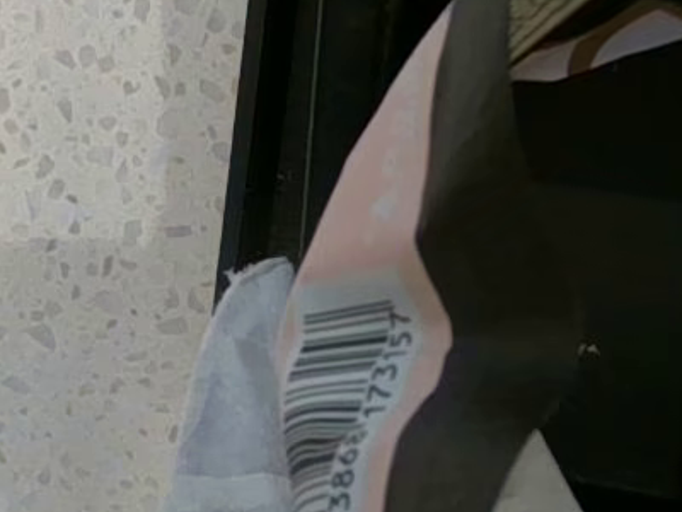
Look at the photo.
What is the distance between pixel (14, 98) and pixel (19, 442), measured point to point?
A: 5.1 in
B: 2.6 in
B: 2.6 in
If you measured straight from pixel (86, 31) to pixel (43, 417) with a ruler, what would you get?
A: 9.0 in
B: 5.1 in
C: 2.9 in
C: 2.9 in
Range to pixel (19, 442)?
A: 8.4 in
B: 15.1 in
A: 8.4 in
